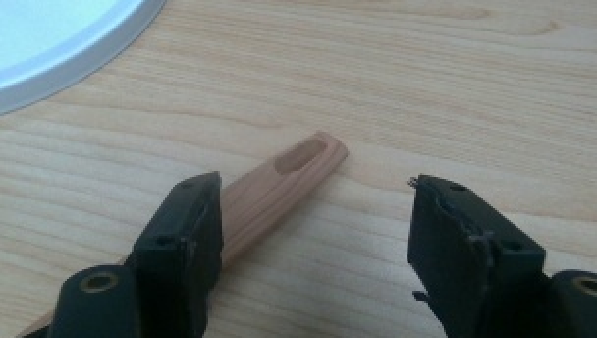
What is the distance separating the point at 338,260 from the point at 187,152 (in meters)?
0.07

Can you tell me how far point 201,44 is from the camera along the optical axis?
197mm

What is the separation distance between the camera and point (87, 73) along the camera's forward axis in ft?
0.59

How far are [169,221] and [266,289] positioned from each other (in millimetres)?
73

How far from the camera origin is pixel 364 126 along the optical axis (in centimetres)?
18.2

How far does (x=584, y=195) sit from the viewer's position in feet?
0.57

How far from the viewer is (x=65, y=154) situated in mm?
161

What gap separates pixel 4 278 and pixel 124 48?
109 millimetres

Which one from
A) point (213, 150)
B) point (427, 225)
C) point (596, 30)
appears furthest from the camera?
point (596, 30)

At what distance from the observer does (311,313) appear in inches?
5.50

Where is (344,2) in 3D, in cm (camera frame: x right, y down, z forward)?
(2.3, -8.3, 22.0)

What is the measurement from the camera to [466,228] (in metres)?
0.08

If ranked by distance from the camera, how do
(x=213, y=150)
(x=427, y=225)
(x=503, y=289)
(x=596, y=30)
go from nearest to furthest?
(x=503, y=289), (x=427, y=225), (x=213, y=150), (x=596, y=30)

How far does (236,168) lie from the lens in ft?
0.54

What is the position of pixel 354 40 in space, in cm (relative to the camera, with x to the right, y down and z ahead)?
(2.6, -6.1, 20.7)

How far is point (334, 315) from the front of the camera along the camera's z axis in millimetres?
140

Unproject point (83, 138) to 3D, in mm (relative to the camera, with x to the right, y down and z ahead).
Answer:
(-86, -12, 166)

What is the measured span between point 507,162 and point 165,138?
139 millimetres

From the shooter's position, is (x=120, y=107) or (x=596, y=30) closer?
(x=120, y=107)

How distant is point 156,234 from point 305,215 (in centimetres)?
8.9

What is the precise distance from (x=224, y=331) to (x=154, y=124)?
87 millimetres

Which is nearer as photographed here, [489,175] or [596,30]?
[489,175]

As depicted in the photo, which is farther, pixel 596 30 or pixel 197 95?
pixel 596 30
